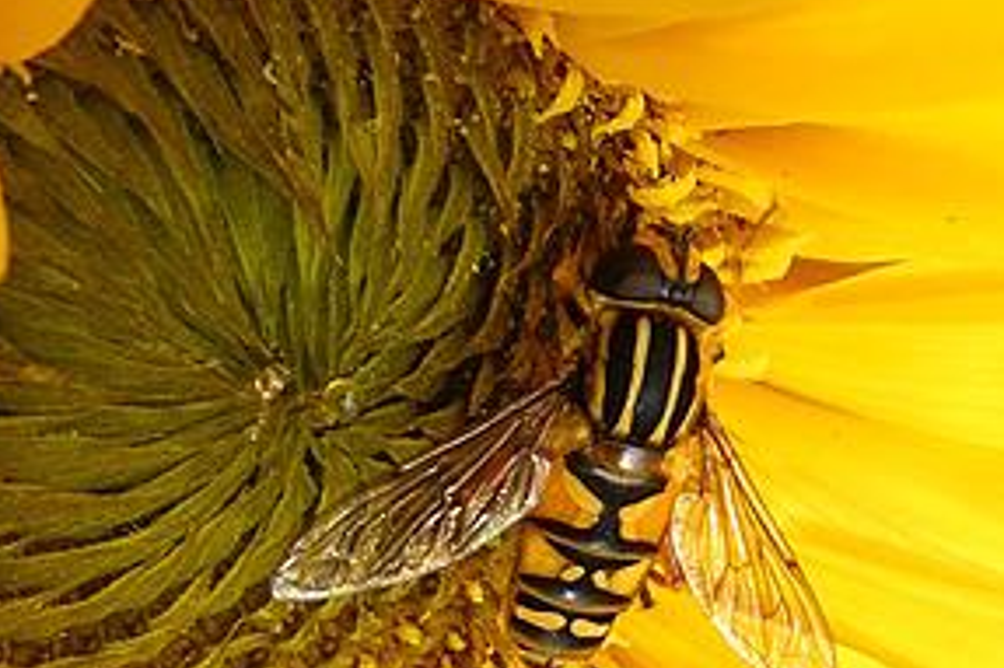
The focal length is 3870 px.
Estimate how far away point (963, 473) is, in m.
0.131
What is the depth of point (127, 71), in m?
0.117
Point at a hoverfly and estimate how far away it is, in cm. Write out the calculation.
Pixel: (599, 491)
Edge pixels: (299, 540), (753, 484)
Size in pixels = sqrt((753 - 299)^2 + (540 - 484)^2) = 457 px
Actual size ≈ 1.5 cm
Depth = focal length * actual size / size in pixels = 3870 * 1.5 / 457 = 12.7 cm
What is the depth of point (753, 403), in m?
0.132
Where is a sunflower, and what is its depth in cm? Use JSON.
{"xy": [362, 208], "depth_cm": 12.2}
